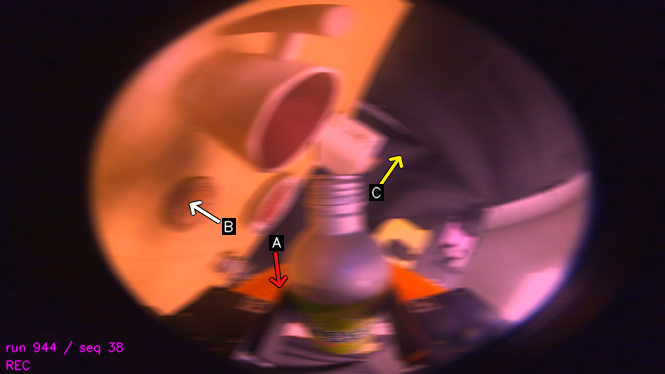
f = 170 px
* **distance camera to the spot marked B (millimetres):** 156
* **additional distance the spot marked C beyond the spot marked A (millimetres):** 797
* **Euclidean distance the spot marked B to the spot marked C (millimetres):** 939
